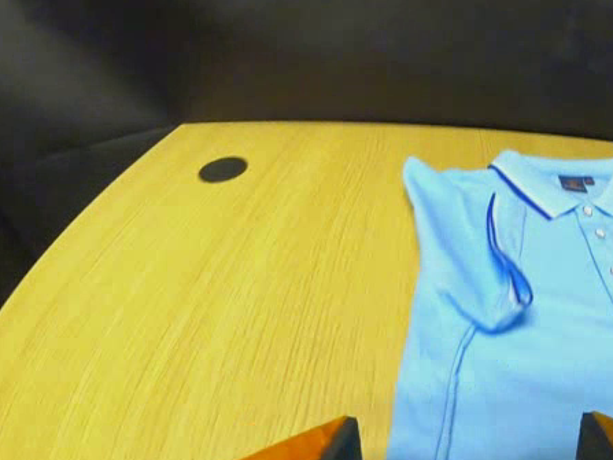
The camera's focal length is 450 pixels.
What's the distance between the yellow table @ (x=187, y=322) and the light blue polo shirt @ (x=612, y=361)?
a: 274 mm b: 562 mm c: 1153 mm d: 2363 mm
a: 274 mm
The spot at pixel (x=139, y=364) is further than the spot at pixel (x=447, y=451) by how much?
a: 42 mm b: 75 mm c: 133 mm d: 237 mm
b: 75 mm
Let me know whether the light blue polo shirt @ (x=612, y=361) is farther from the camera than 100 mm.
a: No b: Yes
b: Yes
